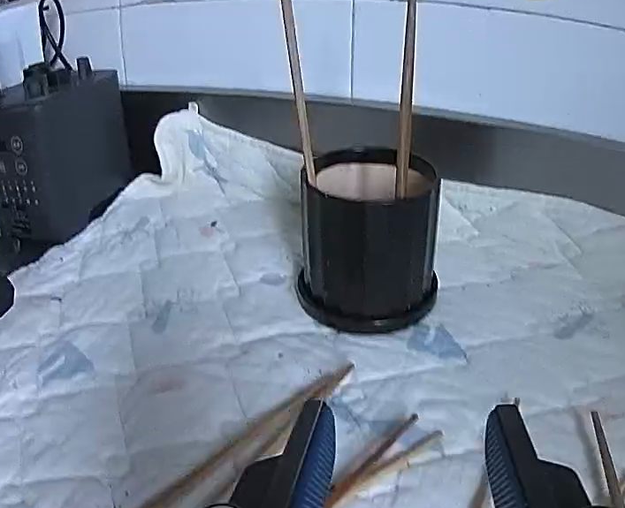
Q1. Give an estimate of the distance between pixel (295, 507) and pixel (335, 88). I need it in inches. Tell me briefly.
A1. My estimate is 20.7in.

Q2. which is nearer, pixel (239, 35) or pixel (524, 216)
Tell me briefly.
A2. Pixel (524, 216) is nearer.

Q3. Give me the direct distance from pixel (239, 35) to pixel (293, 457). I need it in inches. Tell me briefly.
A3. 22.3in

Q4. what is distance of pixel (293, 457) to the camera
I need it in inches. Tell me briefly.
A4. Around 3.9in.

